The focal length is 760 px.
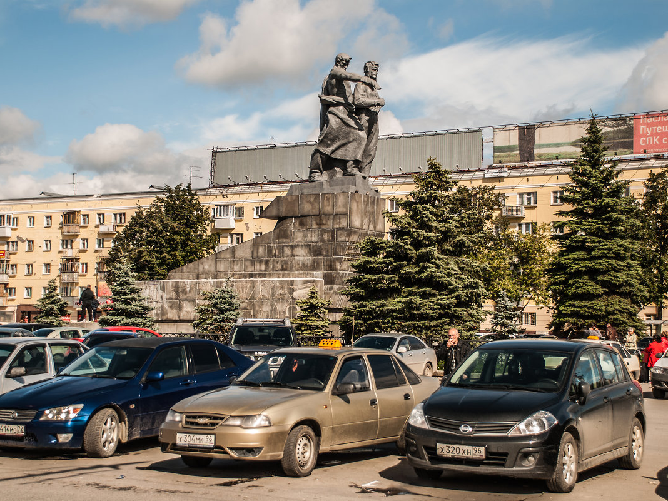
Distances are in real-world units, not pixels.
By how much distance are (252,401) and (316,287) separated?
14948mm

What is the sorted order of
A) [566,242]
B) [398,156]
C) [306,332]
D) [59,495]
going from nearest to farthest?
[59,495] → [306,332] → [566,242] → [398,156]

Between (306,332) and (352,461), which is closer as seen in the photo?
(352,461)

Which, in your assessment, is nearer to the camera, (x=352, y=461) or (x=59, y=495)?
(x=59, y=495)

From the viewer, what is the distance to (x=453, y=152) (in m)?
60.4

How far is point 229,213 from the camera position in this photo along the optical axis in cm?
6511

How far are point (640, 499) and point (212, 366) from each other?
19.0 feet

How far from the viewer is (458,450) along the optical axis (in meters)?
7.19

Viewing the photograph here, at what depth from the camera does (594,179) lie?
28030mm

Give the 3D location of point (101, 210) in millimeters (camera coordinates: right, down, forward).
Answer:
(-20710, -3559, 67369)

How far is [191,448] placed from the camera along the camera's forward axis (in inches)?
305

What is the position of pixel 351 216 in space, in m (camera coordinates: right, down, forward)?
(0.56, -1.10, 24.66)

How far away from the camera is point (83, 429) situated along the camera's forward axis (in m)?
8.72

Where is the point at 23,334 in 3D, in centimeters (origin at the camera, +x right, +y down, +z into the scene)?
(-639, 174, 1557)

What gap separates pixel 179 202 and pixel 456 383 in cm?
4421

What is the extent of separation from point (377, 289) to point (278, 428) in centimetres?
1465

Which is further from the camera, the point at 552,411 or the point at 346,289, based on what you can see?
the point at 346,289

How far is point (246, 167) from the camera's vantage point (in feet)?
227

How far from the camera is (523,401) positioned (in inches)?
292

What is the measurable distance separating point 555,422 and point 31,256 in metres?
69.1

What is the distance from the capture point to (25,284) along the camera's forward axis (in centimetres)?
6955

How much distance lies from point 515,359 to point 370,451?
2536mm

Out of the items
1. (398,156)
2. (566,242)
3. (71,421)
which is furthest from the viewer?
(398,156)
